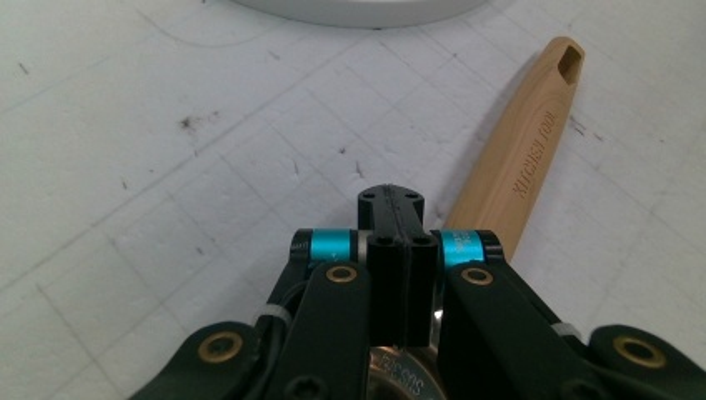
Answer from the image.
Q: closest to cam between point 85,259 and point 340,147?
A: point 85,259
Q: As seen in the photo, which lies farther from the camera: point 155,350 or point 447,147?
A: point 447,147
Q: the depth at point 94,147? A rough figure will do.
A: 111 millimeters
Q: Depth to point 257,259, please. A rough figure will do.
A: 105 millimeters
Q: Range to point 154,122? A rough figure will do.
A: 118 millimeters
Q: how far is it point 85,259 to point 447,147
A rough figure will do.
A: 117 millimeters
